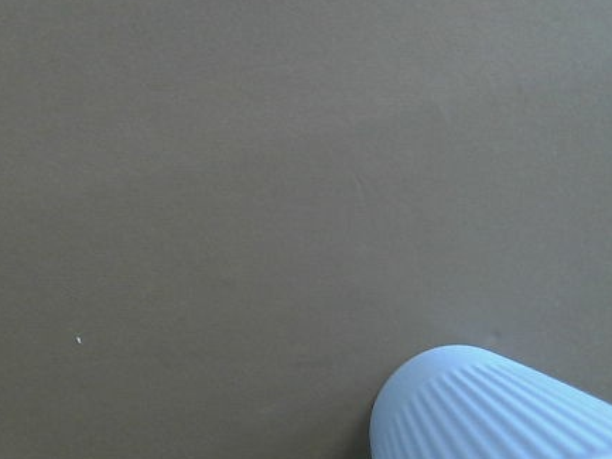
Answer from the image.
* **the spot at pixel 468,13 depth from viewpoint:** 8 inches.
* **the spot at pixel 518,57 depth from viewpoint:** 8 inches.
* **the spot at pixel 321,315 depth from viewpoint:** 8 inches.
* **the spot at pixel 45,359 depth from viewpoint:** 8 inches.
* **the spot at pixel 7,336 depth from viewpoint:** 8 inches.
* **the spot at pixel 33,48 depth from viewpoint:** 8 inches.
